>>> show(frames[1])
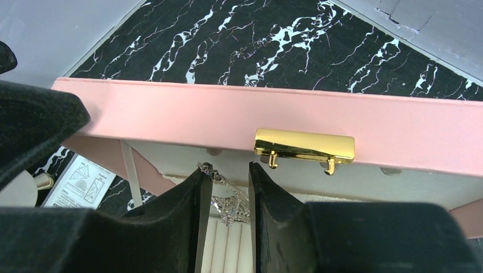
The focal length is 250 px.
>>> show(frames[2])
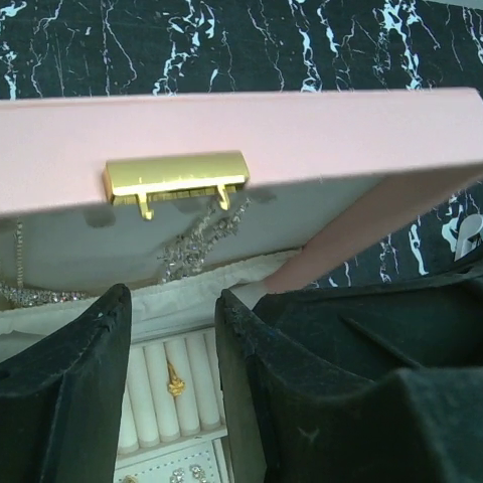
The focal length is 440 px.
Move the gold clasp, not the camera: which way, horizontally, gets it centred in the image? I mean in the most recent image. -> right
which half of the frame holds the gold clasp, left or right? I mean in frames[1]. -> right
